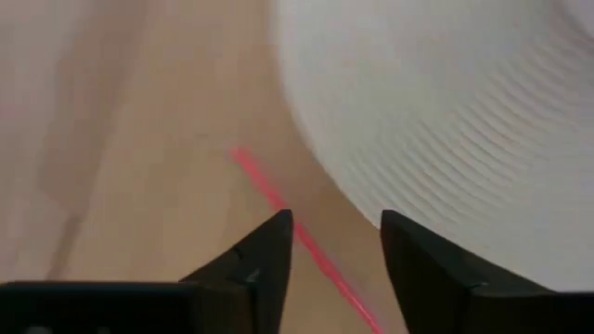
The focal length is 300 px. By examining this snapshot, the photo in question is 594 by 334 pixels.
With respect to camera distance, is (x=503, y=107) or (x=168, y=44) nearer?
(x=503, y=107)

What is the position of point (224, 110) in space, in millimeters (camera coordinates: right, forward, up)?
(-44, 176, 35)

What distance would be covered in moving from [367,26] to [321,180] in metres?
0.085

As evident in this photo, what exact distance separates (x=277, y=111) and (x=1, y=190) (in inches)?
8.23

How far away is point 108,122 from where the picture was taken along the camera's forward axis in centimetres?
19.3

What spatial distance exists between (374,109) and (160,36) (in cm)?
13.5

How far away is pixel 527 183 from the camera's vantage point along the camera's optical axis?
0.149m

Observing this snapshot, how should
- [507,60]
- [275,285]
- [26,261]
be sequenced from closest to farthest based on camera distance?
1. [275,285]
2. [507,60]
3. [26,261]

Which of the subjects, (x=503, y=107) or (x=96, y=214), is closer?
(x=503, y=107)

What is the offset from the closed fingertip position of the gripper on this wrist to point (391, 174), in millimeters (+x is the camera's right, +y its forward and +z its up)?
(39, 50, 17)

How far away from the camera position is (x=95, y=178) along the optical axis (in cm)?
19.7

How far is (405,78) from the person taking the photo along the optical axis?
154mm

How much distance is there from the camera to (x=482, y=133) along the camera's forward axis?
0.491 ft

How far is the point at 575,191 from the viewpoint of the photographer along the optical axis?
5.70 inches

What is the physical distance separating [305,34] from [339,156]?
0.223 feet

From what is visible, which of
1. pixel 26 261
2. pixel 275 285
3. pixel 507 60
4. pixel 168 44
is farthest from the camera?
pixel 26 261

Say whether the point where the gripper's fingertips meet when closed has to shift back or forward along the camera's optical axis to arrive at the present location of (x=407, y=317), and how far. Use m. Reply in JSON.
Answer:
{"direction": "back", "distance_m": 0.040}

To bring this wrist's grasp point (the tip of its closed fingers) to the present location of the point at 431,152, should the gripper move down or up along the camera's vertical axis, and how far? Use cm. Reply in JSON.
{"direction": "up", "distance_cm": 2.8}

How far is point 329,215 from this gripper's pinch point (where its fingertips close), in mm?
61

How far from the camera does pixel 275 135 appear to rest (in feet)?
0.564

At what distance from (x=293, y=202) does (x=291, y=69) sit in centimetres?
7.5

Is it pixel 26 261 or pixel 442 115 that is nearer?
pixel 442 115

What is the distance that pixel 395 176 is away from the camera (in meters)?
0.160

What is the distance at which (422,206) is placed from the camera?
0.159 meters

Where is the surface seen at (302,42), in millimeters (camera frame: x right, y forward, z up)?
(1, 162, 69)

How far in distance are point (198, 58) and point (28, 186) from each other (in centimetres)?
15.4

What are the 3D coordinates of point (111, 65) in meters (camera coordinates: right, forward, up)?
(-0.120, 0.189, 0.067)
